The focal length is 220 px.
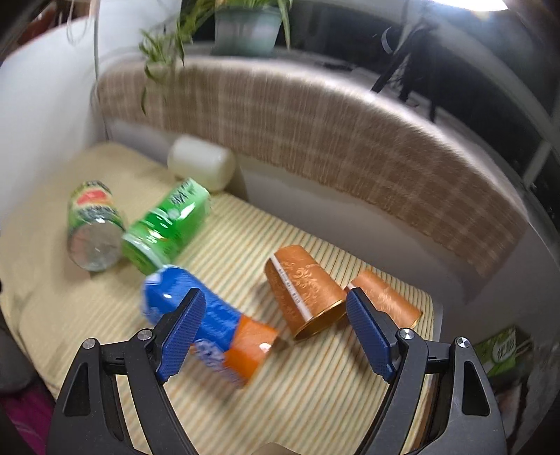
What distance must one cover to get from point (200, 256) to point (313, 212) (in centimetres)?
17.9

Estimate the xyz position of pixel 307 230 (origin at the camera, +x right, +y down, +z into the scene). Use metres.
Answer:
(0.053, -0.004, 0.360)

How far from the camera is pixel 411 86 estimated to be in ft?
0.856

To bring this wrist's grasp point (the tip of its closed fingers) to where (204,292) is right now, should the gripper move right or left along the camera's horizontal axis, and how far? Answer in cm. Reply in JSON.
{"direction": "left", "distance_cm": 6.2}

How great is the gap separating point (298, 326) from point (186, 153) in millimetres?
288

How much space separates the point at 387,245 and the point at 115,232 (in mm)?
368

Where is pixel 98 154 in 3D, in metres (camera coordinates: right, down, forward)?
(-0.442, -0.196, 0.377)

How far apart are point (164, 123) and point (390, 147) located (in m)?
0.386

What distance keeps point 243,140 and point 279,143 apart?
0.058m

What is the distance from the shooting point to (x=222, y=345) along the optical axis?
0.482ft

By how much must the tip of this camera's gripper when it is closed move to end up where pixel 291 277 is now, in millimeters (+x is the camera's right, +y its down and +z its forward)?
(14, 6, 76)

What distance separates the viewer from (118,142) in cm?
45.0

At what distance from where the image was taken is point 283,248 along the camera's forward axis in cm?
23.0

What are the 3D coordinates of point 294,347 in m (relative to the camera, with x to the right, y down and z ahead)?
(0.020, 0.124, 0.211)

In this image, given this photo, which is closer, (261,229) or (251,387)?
(251,387)

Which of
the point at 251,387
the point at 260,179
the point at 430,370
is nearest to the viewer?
the point at 430,370

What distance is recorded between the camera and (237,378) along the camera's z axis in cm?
14.2

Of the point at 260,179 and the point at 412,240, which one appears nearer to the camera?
the point at 412,240

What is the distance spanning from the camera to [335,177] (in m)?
0.274

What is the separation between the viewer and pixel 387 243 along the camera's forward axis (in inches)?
11.81

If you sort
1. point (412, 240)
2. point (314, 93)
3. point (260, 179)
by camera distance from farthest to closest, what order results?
point (260, 179), point (412, 240), point (314, 93)

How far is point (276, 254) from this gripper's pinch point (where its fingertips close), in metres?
0.098

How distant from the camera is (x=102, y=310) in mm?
188

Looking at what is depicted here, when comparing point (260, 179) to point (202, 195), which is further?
point (260, 179)

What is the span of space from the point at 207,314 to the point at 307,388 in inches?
5.21

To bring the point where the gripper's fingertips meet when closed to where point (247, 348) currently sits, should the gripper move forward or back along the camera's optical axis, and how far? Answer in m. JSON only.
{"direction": "forward", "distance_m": 0.020}

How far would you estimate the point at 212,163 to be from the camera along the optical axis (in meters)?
0.293
